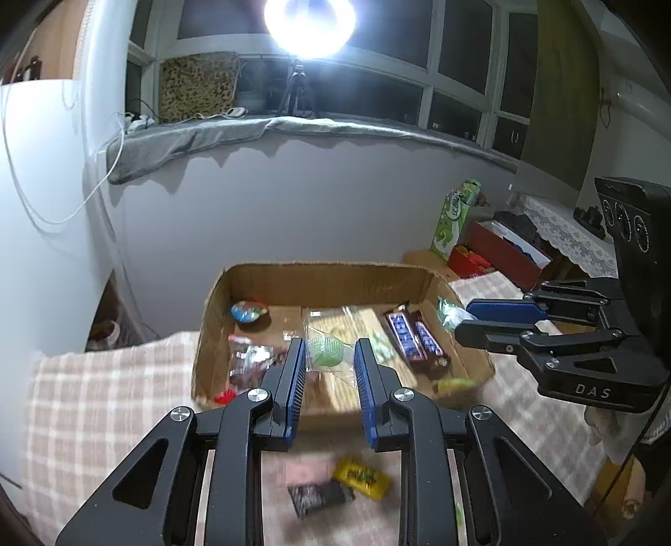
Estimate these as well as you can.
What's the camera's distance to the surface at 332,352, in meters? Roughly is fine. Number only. 0.12
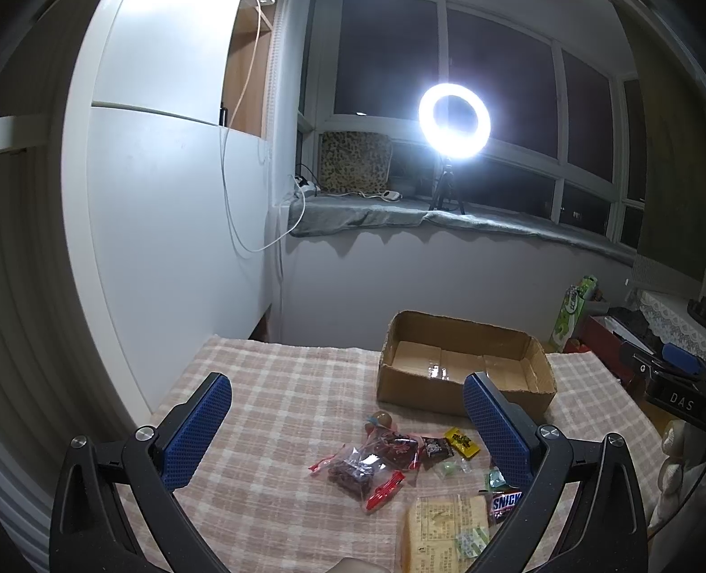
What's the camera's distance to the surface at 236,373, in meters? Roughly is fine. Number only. 0.38
